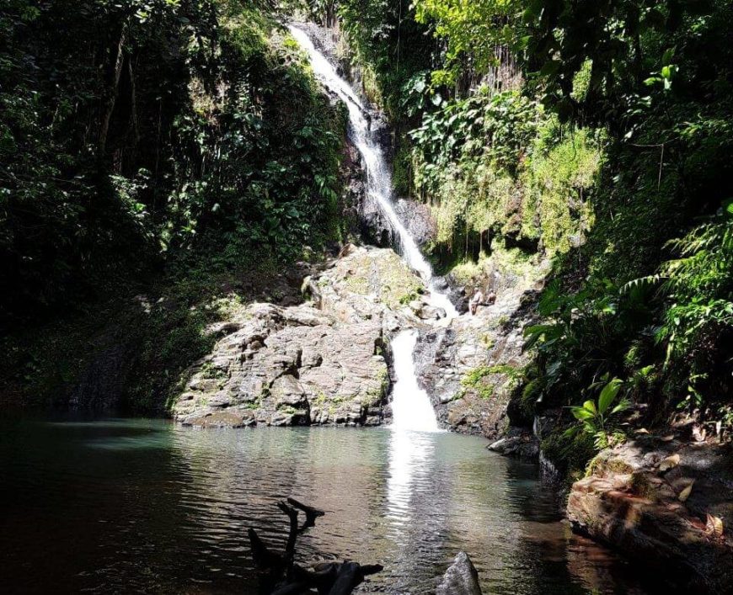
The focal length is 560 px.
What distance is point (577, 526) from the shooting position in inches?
183

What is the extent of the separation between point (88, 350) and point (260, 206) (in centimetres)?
793

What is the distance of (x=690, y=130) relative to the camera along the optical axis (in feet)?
20.1

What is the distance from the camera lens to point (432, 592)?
3414 millimetres

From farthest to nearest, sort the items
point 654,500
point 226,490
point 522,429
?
1. point 522,429
2. point 226,490
3. point 654,500

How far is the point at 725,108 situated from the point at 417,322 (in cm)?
1057

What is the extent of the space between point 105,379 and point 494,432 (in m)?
9.59

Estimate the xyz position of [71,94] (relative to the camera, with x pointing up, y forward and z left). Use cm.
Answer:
(588, 1633, 856)

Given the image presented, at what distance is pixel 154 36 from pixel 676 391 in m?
19.2

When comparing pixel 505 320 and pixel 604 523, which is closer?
pixel 604 523

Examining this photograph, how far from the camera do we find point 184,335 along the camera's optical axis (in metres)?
14.3

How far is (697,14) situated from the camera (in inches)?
89.5

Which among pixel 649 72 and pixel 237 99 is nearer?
pixel 649 72

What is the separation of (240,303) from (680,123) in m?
12.5

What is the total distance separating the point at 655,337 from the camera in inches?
194

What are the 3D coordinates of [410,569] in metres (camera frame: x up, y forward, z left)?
(-1.82, 3.77, -0.30)

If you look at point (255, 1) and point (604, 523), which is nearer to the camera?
point (604, 523)

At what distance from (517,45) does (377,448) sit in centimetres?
757

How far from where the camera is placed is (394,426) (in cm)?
1278

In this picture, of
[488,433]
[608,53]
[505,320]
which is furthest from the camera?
[505,320]

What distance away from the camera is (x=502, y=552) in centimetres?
418

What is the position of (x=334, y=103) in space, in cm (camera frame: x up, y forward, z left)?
(789, 2295, 129)

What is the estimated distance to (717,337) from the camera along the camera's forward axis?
4555mm
